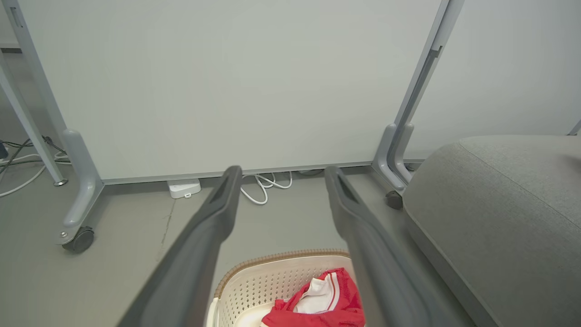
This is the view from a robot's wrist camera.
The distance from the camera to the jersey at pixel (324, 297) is 18 inches.
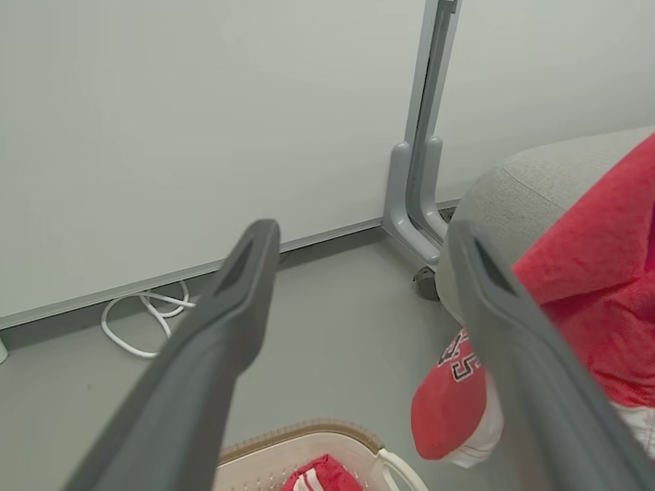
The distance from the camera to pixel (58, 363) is 28 inches.
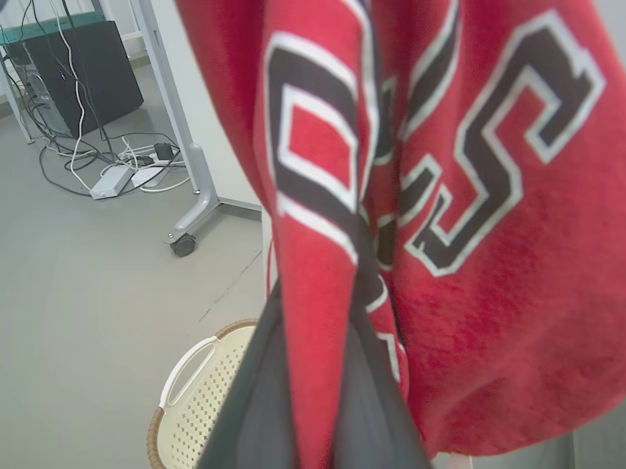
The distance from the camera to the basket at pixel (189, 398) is 18 inches.
